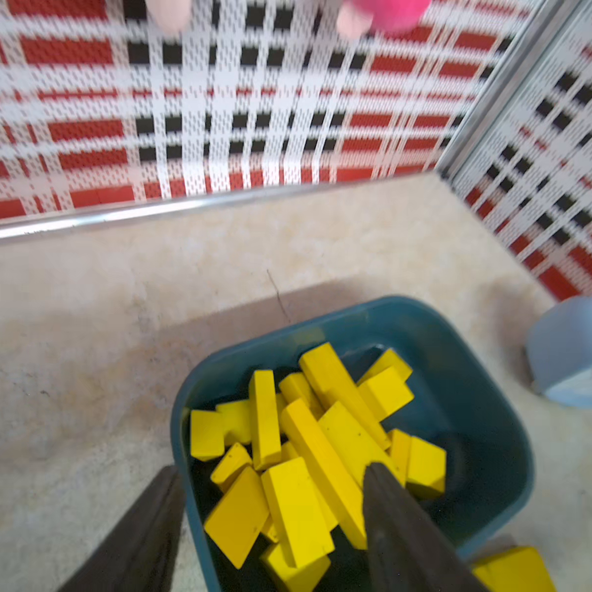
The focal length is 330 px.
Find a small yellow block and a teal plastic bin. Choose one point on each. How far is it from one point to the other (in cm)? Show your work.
Small yellow block: at (234, 523), depth ≈ 19.6 cm
Teal plastic bin: at (458, 414), depth ≈ 29.8 cm
Difference in the image plane ≈ 19.1 cm
Depth difference = 29.8 - 19.6 = 10.2 cm
Total distance = √(difference in the image plane² + depth difference²) = √(19.1² + 10.2²) = 21.7 cm
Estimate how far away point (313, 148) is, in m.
0.480
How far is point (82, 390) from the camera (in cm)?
26.5
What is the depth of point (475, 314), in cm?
40.0
